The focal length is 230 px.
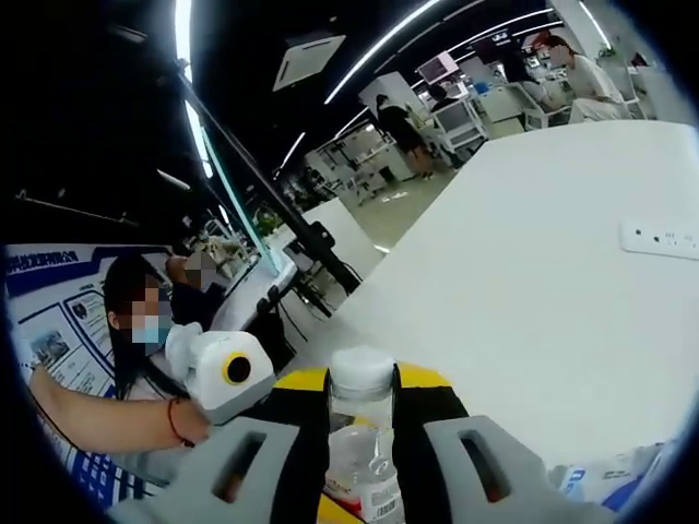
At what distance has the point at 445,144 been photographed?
2619mm

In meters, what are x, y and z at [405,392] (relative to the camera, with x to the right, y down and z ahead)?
(0.018, 0.051, 0.081)

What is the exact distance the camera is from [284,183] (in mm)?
4898

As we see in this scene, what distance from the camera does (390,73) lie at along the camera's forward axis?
12.951 ft

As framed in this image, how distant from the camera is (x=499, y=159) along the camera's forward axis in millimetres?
517

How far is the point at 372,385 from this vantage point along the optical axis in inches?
3.90

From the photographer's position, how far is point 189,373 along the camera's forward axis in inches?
5.03

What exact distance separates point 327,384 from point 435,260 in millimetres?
330

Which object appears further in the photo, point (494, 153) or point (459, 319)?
point (494, 153)

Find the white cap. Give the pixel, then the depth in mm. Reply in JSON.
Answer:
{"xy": [362, 370], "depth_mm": 101}

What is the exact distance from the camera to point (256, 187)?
1.311 ft

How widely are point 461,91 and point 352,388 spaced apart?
3.537 metres

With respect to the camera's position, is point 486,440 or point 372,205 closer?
point 486,440

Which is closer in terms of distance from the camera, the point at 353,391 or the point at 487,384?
the point at 353,391

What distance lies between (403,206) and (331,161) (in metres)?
2.753

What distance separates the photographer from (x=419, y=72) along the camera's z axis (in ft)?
7.629

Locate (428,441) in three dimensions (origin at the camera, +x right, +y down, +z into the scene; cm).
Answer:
(1.9, 5.0, 4.9)

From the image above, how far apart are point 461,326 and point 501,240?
15.9 centimetres
